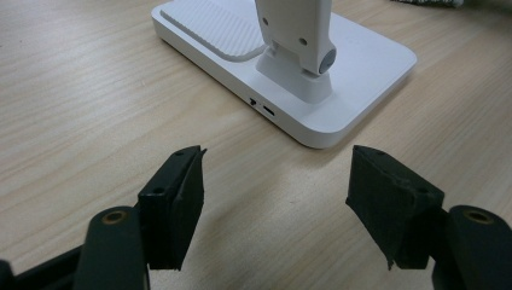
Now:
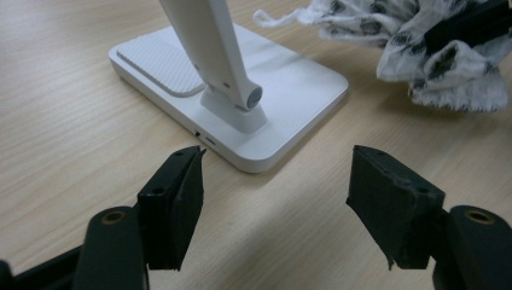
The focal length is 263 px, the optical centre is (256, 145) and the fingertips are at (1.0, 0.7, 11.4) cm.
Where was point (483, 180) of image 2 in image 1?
out of view
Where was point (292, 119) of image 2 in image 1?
[360, 91]
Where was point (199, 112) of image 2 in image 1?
[256, 78]
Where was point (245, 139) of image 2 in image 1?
[310, 109]
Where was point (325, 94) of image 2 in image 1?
[393, 68]
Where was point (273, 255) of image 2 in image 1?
[345, 241]
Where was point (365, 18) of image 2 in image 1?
out of view
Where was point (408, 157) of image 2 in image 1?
[489, 142]
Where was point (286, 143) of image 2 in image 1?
[356, 116]
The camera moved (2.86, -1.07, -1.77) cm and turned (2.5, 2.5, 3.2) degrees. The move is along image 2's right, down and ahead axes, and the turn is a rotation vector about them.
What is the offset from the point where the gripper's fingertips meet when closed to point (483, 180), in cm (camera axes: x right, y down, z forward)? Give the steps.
Match in image 1: out of view, so can't triangulate
Depth by eye ≈ 17.2 cm
Right of the camera ≈ 15.1 cm
Down from the camera ≈ 2.3 cm
From the fingertips = (right, down, depth) - fingertips = (15.1, 2.3, 17.2) - (1.0, 0.7, 11.4) = (14.1, 1.6, 5.8) cm
Would the fingertips close on that exact spot? no
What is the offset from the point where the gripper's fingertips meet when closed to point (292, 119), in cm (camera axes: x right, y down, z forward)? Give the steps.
Match in image 1: (360, 91)
Lens distortion: small
With the camera's turn undone = (360, 91) rotated by (-2.5, -2.5, -3.2) degrees = (343, 98)
Disparity in x = 343 - 292 = 51 px
Pixels from centre = 343 - 256 = 87 px
Depth = (focal length · move right - pixels from centre · move ahead) / disparity = (263 · 2.86 - 87 · (-1.77)) / 51 = (752.18 - (-153.99)) / 51 = 906.17 / 51 = 17.8 cm
Right of the camera = (x - centre x) · depth / focal length = (292 - 256) · 17.8 / 263 = 2.4 cm
Down from the camera = (y - centre y) · depth / focal length = (119 - 145) · 17.8 / 263 = -1.8 cm
From the fingertips = (right, down, depth) - fingertips = (2.4, -1.8, 17.8) - (1.0, 0.7, 11.4) = (1.4, -2.5, 6.4) cm
Would the fingertips close on that exact spot? no
